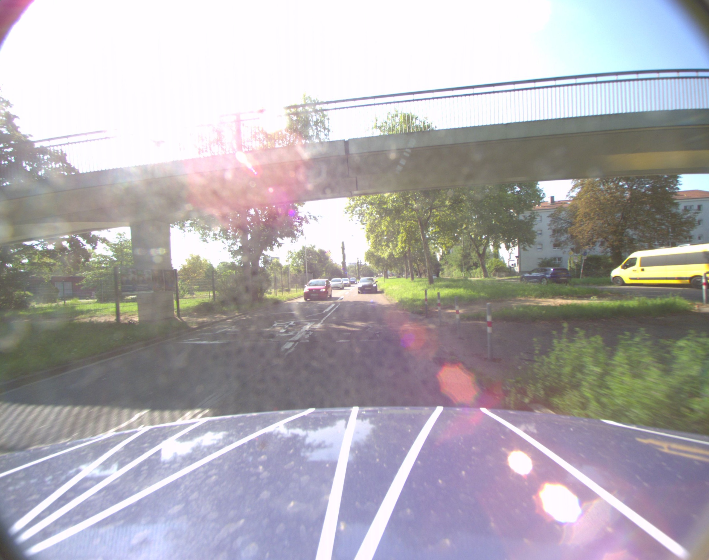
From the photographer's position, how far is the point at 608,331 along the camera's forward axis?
6.44 metres

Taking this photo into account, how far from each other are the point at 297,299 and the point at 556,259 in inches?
2087

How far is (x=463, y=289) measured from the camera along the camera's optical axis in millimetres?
19787

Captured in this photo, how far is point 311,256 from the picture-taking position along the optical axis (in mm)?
47968

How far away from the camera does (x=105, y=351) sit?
18.0 feet

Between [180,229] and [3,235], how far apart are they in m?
5.66

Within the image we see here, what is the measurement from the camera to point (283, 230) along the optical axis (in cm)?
1661

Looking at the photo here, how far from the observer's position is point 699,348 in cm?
506

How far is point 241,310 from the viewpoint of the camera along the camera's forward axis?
474 inches

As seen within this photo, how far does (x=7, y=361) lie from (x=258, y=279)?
10529 mm

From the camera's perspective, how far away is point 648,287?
52.7 ft

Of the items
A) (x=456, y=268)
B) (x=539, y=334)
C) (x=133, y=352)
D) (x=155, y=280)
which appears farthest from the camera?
(x=456, y=268)

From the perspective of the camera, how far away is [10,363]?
15.5 feet

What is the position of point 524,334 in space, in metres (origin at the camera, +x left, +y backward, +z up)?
(-4.65, -6.87, -1.43)

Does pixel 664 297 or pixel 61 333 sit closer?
pixel 61 333

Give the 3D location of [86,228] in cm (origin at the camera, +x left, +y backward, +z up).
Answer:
(1023, -945, 207)

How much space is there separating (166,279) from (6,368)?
5.54m

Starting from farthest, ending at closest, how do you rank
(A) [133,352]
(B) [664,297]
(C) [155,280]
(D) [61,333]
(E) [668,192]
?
1. (E) [668,192]
2. (B) [664,297]
3. (C) [155,280]
4. (D) [61,333]
5. (A) [133,352]

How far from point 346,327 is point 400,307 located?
638 cm

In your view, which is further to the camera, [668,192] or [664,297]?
[668,192]

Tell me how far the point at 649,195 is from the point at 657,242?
4.41 metres

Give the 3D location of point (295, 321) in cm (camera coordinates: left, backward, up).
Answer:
(237, -967, -151)

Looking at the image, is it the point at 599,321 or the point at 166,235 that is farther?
the point at 166,235
